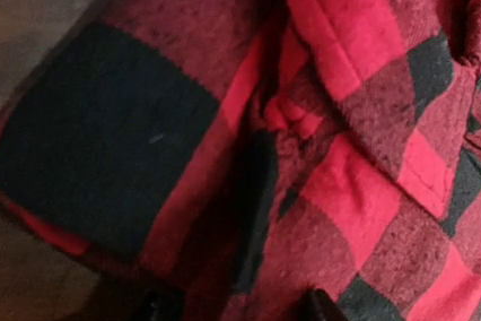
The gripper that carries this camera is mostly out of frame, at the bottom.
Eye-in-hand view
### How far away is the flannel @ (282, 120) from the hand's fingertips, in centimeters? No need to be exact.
roughly 5 cm

